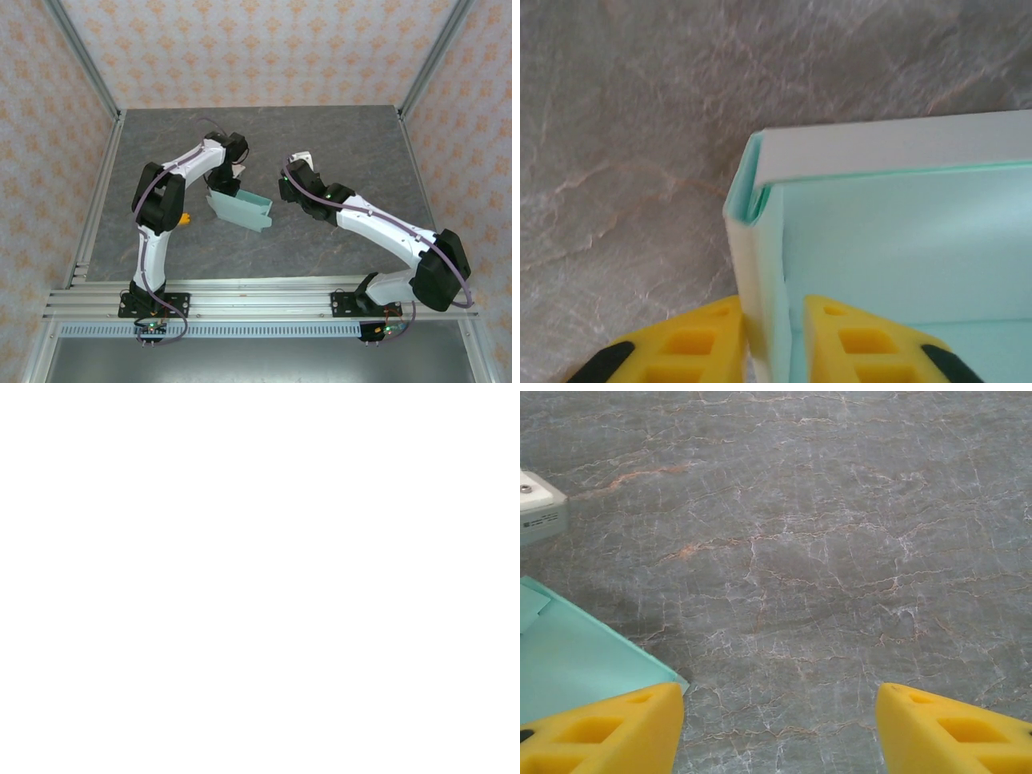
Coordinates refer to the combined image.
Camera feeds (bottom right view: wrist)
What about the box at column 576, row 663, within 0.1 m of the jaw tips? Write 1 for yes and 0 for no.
0

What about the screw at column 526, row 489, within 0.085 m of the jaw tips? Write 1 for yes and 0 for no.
0

